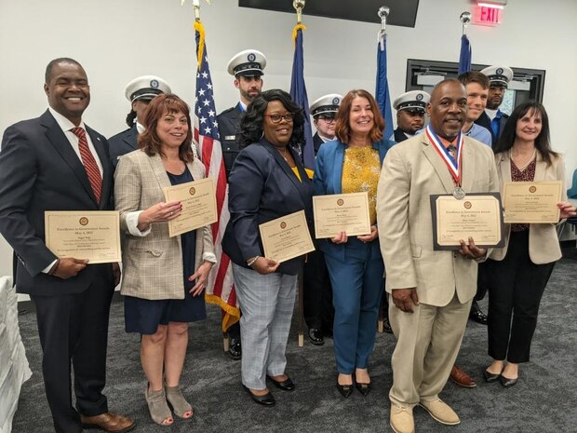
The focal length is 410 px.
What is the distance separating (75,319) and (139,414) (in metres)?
0.75

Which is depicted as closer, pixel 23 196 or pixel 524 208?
pixel 23 196

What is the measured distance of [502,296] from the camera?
93.7 inches

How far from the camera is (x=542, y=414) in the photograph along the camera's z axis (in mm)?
2186

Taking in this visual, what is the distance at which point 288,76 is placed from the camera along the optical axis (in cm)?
422

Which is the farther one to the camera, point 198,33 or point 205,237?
point 198,33

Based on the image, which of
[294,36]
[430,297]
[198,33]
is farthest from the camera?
[294,36]

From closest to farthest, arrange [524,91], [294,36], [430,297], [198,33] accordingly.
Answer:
[430,297] < [198,33] < [294,36] < [524,91]

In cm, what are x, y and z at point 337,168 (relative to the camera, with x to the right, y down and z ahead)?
(26, -25, 215)

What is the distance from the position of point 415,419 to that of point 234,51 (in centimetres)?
346

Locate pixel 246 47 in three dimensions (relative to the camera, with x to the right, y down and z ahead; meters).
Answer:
(-0.42, -1.66, 4.04)

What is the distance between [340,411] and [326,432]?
0.61 feet

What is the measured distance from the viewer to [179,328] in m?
2.07

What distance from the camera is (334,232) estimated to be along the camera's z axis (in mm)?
2104

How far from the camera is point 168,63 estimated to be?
12.5 feet

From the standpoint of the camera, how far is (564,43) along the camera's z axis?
16.8ft

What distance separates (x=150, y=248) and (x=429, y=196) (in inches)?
49.2

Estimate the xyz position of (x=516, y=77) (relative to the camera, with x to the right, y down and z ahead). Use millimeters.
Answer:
(2803, -1701, 5043)

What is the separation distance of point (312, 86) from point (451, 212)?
2.94 meters

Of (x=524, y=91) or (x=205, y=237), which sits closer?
(x=205, y=237)

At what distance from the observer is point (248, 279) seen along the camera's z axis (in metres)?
2.10

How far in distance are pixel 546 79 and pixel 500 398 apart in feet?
14.5

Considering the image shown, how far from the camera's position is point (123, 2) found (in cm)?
363
